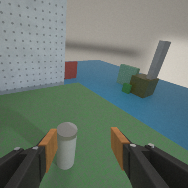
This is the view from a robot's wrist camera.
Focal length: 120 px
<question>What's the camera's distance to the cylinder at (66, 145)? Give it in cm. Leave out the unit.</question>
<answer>18</answer>
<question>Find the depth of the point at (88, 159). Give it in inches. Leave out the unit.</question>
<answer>9</answer>
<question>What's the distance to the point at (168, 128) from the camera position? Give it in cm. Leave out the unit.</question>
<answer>186</answer>
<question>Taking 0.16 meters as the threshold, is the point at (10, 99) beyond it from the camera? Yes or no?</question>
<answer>yes</answer>
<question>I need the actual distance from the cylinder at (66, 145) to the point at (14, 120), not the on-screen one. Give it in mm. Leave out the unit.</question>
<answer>201</answer>
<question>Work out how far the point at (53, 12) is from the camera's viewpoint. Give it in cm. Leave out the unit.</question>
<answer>55</answer>
